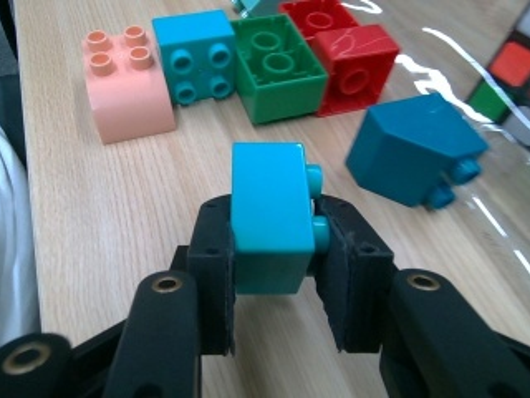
[request] For someone facing the lens head-on, which arm, left or right, would have to reach across their body to touch the dark blue wedge?
[reply] right
[request] From the camera's view, does putting your hand on the right side of the green brick near (277, 72) and pushing move the green brick near (277, 72) toward the dark blue wedge?
[reply] no
[request] Which direction, right or left from the camera's perspective, does the green brick near (277, 72) travel if someone pushes it directly toward the pink brick near (126, 83)?
[reply] left
[request] If a sheet slid horizontally across the camera's lens and covered the red brick near (345, 53) before the pink brick near (126, 83), which side did it come in from, left or right?
[reply] right
[request] Would choosing the red brick near (345, 53) be an error if the request was for whichever of the red brick near (345, 53) and the blue brick near (199, 53) is further right in the image?
[reply] no
